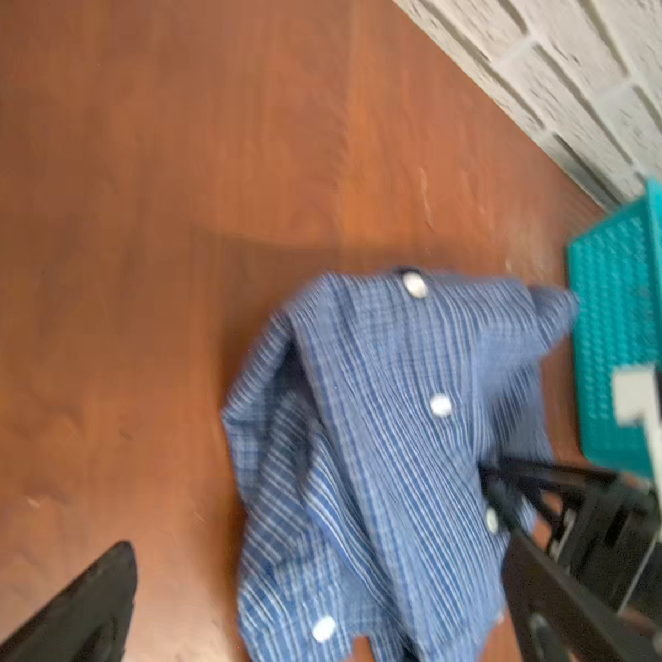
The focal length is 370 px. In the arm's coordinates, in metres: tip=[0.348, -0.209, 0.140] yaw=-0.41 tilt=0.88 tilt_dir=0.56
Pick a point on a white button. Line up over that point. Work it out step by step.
White button: at (325, 626)
Going straight down, the gripper lands at: (182, 493)
Gap right in the picture ≈ 0.061 m
Gap up in the picture ≈ -0.057 m
Picture right, in the arm's axes = (cos(yaw), sin(yaw)) = (cos(-0.41), sin(-0.41)) = (0.917, -0.399)
Picture up, in the arm's axes = (-sin(yaw), cos(yaw)) = (0.399, 0.917)
Move = gap right × picture right + gap up × picture up = 0.061 × (0.917, -0.399) + (-0.057) × (0.399, 0.917) = (0.033, -0.077) m
Goal = tip + move = (0.348, -0.209) + (0.033, -0.077) = (0.381, -0.286) m
Length of the move = √(0.033² + (-0.077)²) = 0.084 m
Lined up before the move (within 0.02 m)? 0.084 ≥ 0.02, so no
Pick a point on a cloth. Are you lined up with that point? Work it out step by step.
Cloth: at (372, 553)
Going straight down, the gripper lands at: (182, 493)
Gap right in the picture ≈ 0.077 m
Gap up in the picture ≈ -0.026 m
Picture right, in the arm's axes = (cos(yaw), sin(yaw)) = (cos(-0.41), sin(-0.41)) = (0.917, -0.399)
Picture up, in the arm's axes = (-sin(yaw), cos(yaw)) = (0.399, 0.917)
Move = gap right × picture right + gap up × picture up = 0.077 × (0.917, -0.399) + (-0.026) × (0.399, 0.917) = (0.060, -0.055) m
Goal = tip + move = (0.348, -0.209) + (0.060, -0.055) = (0.408, -0.264) m
Length of the move = √(0.060² + (-0.055)²) = 0.081 m
Lined up (within 0.02 m)? 0.081 ≥ 0.02, so no
